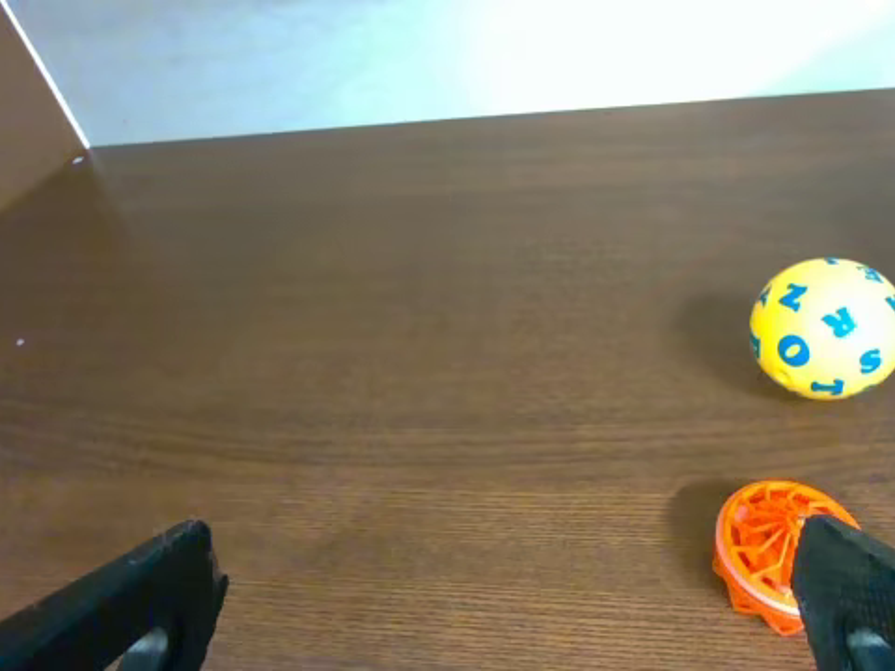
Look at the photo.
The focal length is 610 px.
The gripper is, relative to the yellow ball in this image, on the left.
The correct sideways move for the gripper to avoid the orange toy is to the left.
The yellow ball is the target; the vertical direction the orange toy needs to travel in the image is up.
